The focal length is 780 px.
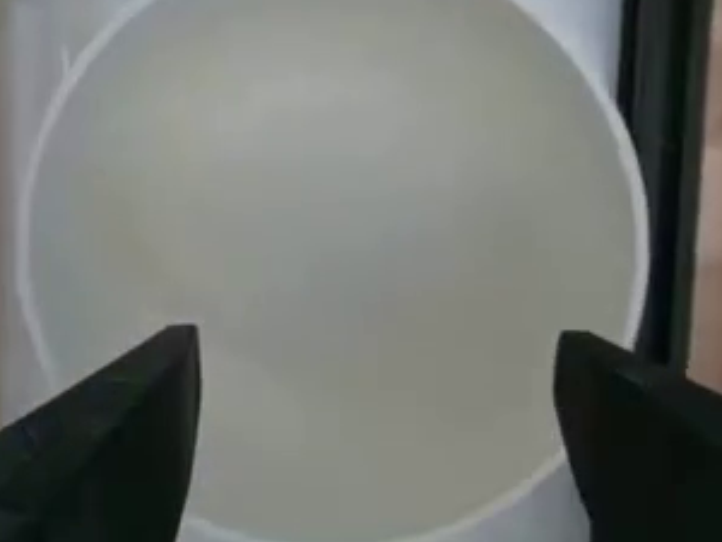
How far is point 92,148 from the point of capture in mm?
261

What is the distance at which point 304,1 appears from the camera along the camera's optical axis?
0.858 feet

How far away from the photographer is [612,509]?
0.309 ft

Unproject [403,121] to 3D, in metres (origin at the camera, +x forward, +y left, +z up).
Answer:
(0.271, -0.014, 0.053)

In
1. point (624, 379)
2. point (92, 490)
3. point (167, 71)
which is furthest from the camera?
point (167, 71)

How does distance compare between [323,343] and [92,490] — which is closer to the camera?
[92,490]

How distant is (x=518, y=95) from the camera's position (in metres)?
0.270

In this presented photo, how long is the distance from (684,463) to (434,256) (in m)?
0.202

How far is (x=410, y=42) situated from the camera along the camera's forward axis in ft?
0.871

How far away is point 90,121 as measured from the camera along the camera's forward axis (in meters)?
0.260

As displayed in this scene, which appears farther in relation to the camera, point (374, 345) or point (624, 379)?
point (374, 345)

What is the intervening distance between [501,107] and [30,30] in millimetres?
167

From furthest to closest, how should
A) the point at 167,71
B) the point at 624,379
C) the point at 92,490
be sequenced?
1. the point at 167,71
2. the point at 624,379
3. the point at 92,490

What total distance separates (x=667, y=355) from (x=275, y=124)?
0.150 meters

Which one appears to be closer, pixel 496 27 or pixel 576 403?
pixel 576 403

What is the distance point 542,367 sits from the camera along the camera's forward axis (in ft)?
0.886

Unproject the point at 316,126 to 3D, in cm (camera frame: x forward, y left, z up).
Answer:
(27.0, 1.6, 5.1)

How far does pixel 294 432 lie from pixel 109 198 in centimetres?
10.5

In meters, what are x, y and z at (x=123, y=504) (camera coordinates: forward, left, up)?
(0.076, 0.024, -0.023)

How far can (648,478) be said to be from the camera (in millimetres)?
86

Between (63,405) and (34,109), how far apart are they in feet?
0.700

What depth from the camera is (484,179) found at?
276 mm

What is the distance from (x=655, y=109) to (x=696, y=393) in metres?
0.180
